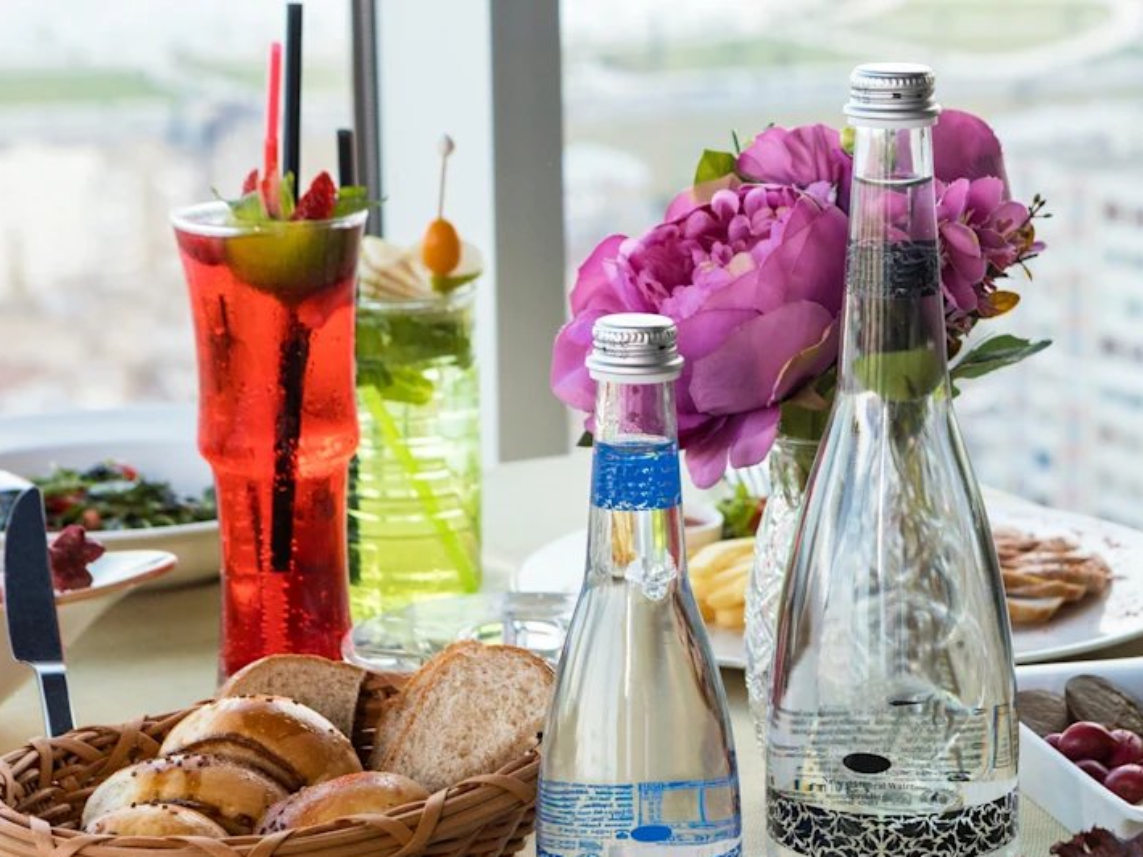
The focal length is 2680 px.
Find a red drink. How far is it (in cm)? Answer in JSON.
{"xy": [276, 422], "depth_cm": 106.8}
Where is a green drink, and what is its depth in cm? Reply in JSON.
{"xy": [412, 440], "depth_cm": 120.6}
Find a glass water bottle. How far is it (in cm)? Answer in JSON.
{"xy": [889, 592], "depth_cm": 88.5}
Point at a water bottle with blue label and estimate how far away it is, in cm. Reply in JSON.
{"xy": [638, 706], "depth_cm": 84.8}
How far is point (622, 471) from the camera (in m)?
0.84
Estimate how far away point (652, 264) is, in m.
0.96
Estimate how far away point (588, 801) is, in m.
0.84
